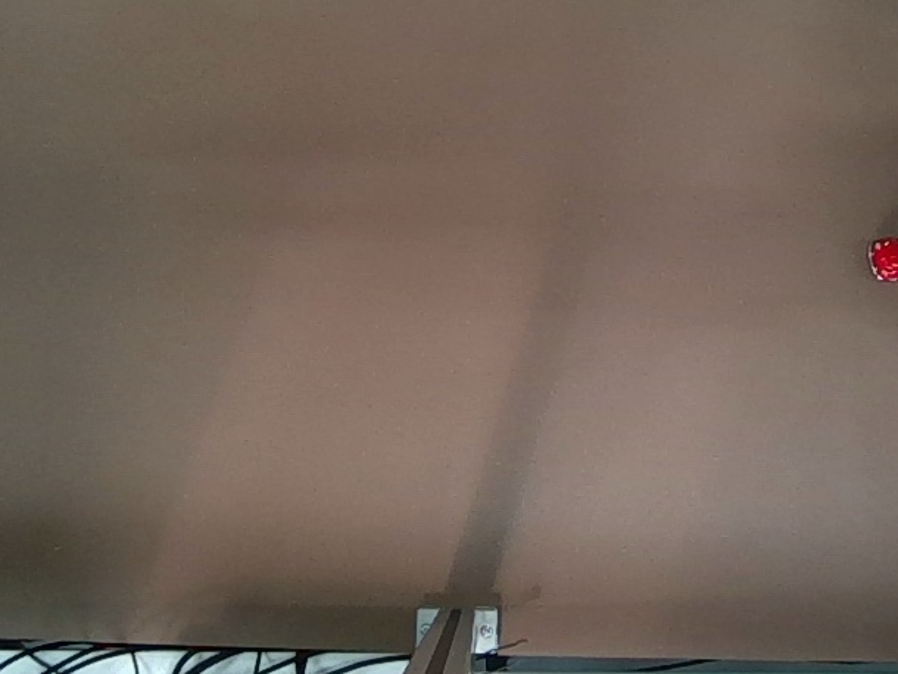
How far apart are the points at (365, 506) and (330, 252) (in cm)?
27.9
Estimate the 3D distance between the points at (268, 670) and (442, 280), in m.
0.430
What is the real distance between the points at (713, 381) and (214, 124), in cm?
64.1
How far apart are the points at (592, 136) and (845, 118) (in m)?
0.301
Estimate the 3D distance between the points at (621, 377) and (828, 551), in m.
0.268
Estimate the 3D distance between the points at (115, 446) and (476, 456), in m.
0.382
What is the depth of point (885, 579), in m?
0.977
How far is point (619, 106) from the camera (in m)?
1.143
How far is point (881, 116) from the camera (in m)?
1.135
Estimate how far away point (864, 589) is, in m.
0.974
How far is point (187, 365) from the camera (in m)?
1.042
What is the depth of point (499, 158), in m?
1.123
